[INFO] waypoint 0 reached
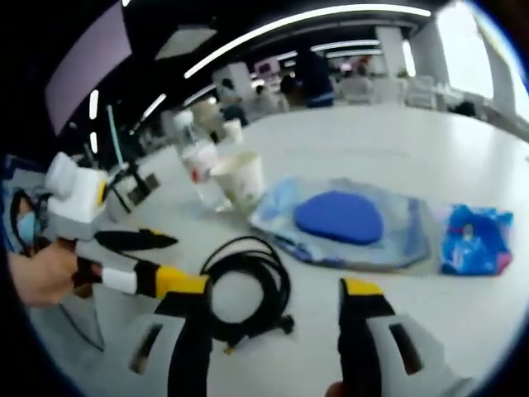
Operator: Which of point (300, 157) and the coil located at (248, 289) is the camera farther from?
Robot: point (300, 157)
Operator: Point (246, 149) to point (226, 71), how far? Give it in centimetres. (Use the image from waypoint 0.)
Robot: 483.4
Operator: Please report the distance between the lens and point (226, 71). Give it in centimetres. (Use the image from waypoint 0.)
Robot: 373.6
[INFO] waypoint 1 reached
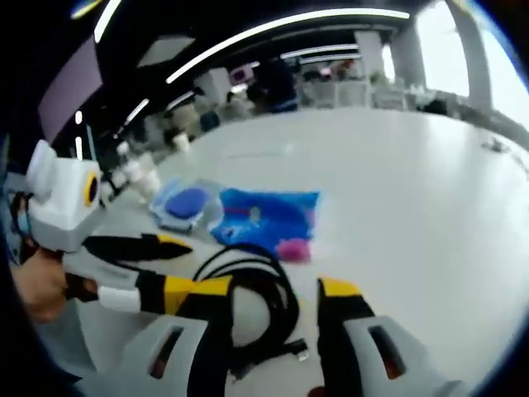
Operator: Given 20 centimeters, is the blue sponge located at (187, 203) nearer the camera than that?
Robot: No
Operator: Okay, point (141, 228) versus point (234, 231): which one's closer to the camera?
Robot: point (234, 231)
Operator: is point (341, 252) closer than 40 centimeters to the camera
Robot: Yes
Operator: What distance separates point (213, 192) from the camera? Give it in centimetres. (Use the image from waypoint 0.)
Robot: 27.5
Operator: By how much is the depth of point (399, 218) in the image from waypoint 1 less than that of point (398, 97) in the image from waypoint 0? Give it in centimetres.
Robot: 114.2
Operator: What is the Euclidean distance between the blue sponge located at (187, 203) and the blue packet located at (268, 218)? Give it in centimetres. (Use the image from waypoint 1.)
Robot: 17.3
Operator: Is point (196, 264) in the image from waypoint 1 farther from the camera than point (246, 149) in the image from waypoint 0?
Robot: No
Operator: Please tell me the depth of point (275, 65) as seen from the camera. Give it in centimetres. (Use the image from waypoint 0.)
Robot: 254.1
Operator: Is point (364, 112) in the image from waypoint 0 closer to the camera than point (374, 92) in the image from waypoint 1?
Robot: Yes
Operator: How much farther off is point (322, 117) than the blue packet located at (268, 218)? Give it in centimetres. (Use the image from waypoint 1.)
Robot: 43.4
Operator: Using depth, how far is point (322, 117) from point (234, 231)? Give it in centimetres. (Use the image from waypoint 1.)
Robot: 62.9
